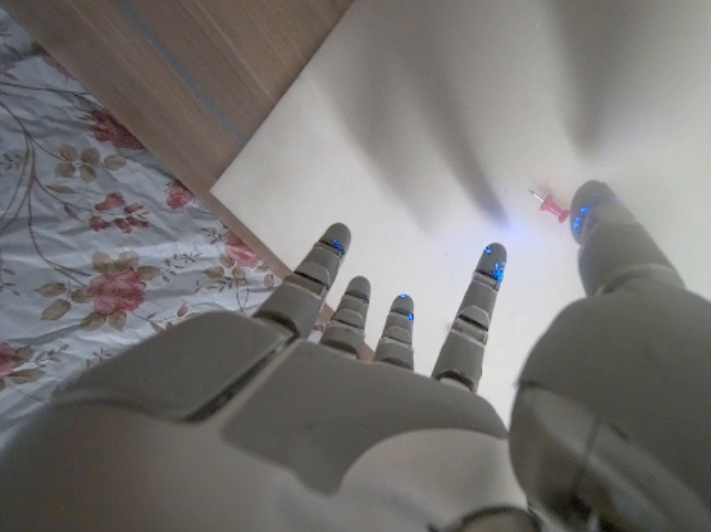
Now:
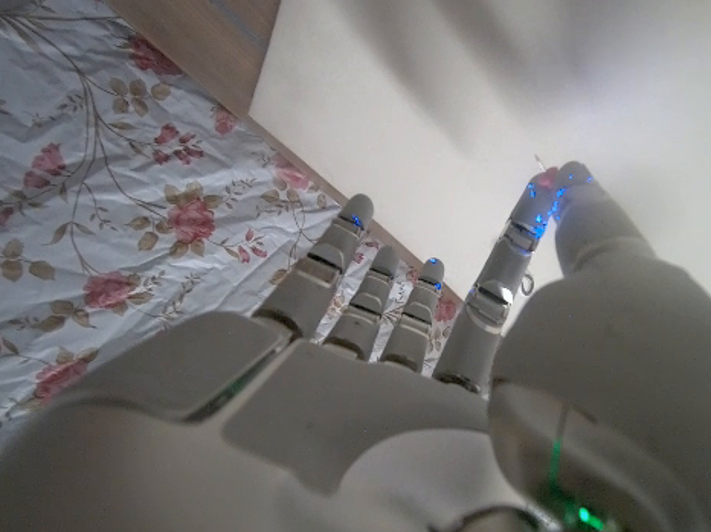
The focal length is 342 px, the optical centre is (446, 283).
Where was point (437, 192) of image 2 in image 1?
[392, 277]
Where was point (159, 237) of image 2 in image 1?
[72, 306]
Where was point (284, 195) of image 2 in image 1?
[229, 272]
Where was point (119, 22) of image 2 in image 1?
[87, 97]
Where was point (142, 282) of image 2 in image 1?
[34, 357]
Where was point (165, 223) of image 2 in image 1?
[84, 291]
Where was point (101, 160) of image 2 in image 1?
[24, 220]
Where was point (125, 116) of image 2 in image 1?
[68, 180]
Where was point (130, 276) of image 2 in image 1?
[20, 349]
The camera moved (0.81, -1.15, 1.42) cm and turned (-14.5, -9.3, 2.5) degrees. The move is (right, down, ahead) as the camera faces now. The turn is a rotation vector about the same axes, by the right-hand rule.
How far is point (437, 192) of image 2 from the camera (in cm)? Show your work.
Match in image 1: (392, 277)
Lens distortion: small
Corrected for the turn = (392, 277) rotated by (14.5, 9.3, -2.5) degrees = (445, 190)
Shift in x = 445 - 437 = 8 px, too small to triangulate
Estimated depth ≈ 31.3 cm
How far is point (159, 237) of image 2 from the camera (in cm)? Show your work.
Match in image 1: (72, 306)
Lens distortion: small
Corrected for the turn = (72, 306) rotated by (14.5, 9.3, -2.5) degrees = (173, 235)
Shift in x = 173 - 159 = 14 px
Pixels from centre = 173 - 446 = -273 px
Depth = (focal length * move right - pixels from centre * move ahead) / shift = (342 * 0.81 - (-273) * 1.42) / 14 = (277.02 - (-387.66)) / 14 = 664.68 / 14 = 47.5 cm
